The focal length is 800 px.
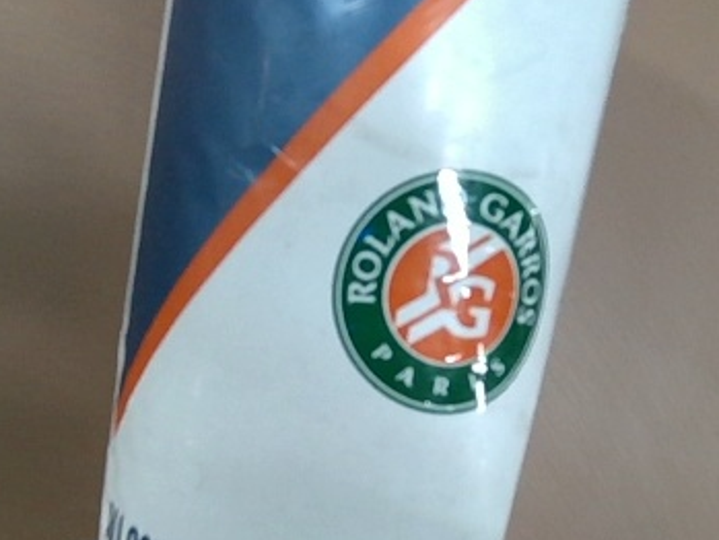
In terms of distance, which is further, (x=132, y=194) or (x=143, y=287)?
(x=132, y=194)

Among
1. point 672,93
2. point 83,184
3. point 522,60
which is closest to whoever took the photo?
point 522,60

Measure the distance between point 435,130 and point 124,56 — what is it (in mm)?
149

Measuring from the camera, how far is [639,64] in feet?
0.80

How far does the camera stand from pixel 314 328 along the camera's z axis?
0.11m

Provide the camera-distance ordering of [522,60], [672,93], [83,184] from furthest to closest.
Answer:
[672,93]
[83,184]
[522,60]

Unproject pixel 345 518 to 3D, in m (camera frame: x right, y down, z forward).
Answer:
(-0.002, 0.035, 0.112)

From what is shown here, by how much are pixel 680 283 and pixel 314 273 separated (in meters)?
0.17

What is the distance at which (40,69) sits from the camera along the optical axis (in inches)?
8.73

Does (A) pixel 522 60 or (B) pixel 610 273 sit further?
(B) pixel 610 273

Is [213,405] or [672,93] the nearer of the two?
[213,405]

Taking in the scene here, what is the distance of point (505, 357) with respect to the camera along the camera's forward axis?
4.46 inches

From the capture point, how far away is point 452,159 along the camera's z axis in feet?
0.34

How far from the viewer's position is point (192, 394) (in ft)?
0.37

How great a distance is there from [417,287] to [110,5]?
0.523 ft

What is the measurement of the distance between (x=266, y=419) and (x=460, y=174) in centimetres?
4.3

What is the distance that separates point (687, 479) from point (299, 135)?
19.9 centimetres

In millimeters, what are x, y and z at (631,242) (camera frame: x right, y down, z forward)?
(82, -8, 244)

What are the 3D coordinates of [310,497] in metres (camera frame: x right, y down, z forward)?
(-0.007, 0.032, 0.112)

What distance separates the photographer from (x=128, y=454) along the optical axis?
0.12m

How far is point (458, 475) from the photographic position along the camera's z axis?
0.11m

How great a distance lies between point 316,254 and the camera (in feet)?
0.35

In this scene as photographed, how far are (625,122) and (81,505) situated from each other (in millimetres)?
197
